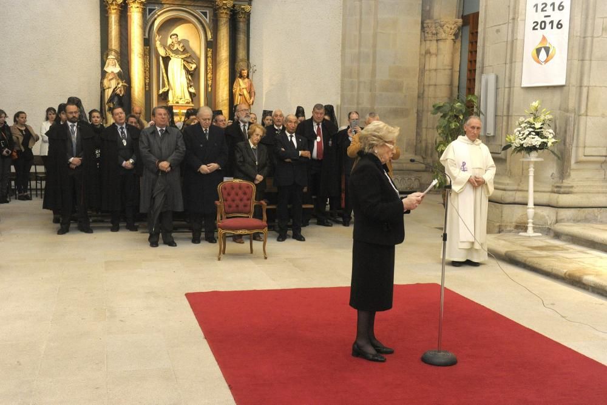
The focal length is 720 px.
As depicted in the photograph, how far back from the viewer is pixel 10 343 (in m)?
5.12

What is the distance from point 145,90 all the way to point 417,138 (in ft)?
19.8

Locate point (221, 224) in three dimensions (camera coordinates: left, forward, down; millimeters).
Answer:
(925, 8188, 251)

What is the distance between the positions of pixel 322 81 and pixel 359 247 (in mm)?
12100

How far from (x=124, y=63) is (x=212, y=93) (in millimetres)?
1929

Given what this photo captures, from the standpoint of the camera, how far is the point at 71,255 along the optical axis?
331 inches

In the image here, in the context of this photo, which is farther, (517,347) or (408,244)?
(408,244)

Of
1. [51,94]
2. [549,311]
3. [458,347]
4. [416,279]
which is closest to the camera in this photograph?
[458,347]

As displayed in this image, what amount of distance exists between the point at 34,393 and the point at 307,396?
1.58 metres

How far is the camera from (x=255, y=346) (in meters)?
5.13

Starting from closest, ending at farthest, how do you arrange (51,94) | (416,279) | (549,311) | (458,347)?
(458,347), (549,311), (416,279), (51,94)

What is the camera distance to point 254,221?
27.6 feet

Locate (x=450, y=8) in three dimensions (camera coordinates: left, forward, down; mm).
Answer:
(-3159, 15578, -4179)

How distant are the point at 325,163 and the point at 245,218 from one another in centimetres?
263

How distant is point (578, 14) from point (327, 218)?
4643 millimetres

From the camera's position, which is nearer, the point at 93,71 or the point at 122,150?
the point at 122,150

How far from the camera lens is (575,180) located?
9.80 metres

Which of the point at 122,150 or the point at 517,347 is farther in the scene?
the point at 122,150

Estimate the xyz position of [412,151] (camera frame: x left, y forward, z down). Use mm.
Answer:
(-2428, 16109, -1129)

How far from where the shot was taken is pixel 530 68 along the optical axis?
988 centimetres

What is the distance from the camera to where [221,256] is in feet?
27.5

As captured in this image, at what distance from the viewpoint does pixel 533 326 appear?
19.3 ft

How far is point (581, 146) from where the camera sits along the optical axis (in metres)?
9.70
